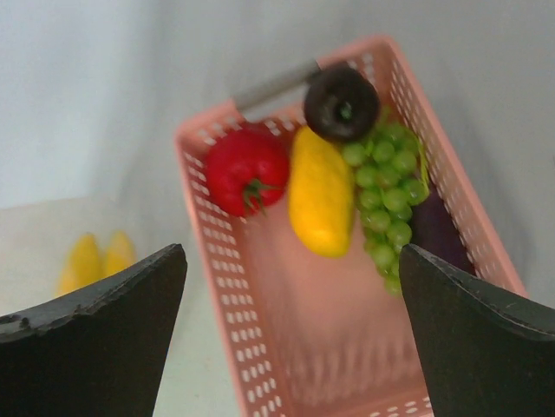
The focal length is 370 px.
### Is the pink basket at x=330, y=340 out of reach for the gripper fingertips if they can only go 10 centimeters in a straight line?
Yes

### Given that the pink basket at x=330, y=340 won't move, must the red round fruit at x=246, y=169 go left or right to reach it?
Right

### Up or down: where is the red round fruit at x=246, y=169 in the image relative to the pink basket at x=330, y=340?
Up

